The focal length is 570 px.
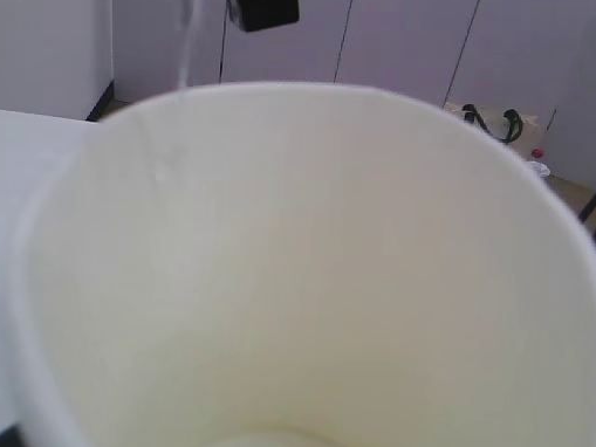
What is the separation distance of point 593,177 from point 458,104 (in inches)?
21.36

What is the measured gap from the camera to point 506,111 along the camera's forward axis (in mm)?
2042

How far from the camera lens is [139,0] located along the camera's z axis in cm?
156.9

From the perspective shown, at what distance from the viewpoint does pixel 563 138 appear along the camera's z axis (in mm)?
2089

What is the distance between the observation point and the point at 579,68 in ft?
6.476

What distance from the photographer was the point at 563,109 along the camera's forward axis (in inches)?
80.76

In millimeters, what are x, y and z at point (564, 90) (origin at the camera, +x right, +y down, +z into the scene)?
(910, -455, 2032)

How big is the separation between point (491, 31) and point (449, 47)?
137mm

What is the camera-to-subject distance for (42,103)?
3.827ft

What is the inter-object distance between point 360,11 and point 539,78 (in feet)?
2.243

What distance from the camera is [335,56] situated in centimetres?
180.1

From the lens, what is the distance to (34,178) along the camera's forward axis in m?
0.369

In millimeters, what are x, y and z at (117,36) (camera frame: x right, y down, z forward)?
(-513, -531, 1616)

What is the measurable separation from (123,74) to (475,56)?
1121 millimetres

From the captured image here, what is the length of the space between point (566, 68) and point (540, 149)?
0.972 ft

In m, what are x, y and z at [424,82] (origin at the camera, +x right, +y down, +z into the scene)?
(0.417, -0.468, 1.933)

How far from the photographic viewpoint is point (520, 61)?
1.943m
